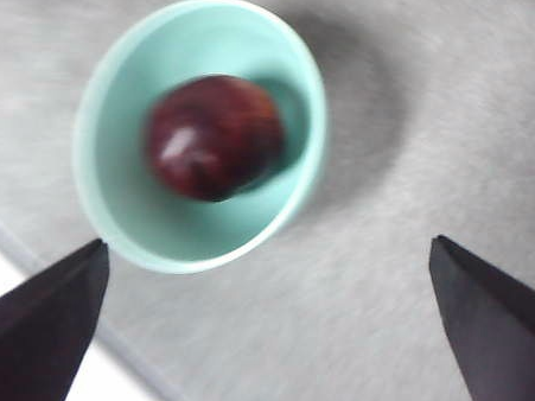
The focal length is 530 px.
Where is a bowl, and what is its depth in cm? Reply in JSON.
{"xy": [166, 231], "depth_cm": 25.5}
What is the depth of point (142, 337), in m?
0.28
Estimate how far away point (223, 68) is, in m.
0.28
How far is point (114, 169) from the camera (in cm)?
25.9
